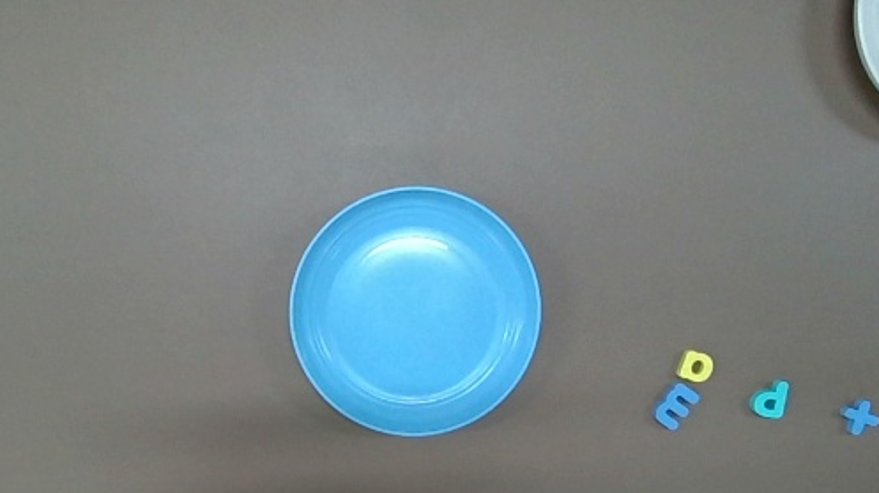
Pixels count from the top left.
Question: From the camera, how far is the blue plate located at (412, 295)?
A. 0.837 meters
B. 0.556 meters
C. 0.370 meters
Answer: B.

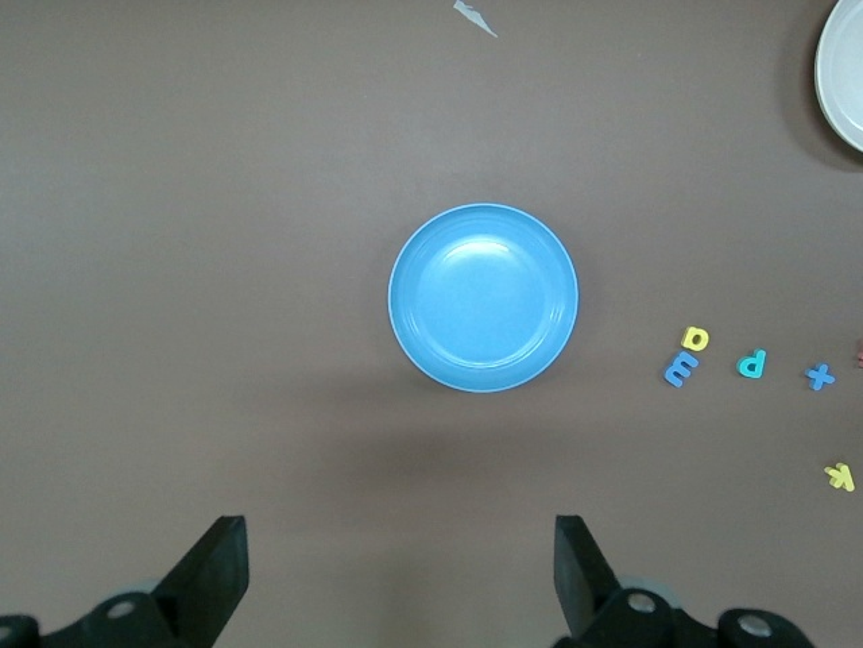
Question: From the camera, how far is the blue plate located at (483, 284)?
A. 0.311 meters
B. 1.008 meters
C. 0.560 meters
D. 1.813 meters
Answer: C.

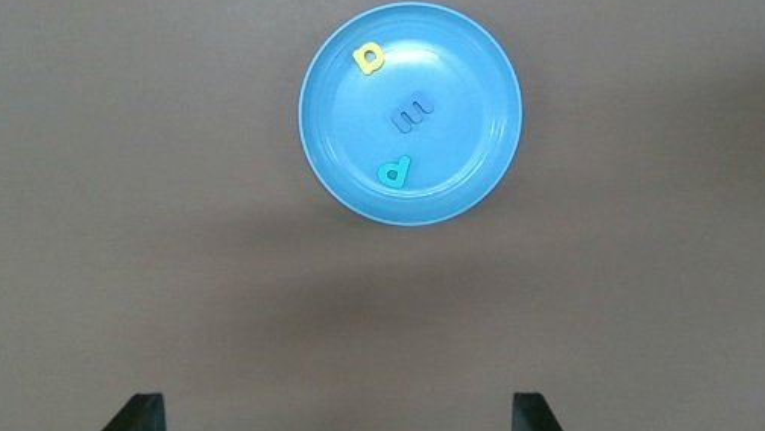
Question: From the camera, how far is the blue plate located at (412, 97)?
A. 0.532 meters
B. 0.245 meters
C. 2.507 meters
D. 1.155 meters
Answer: A.

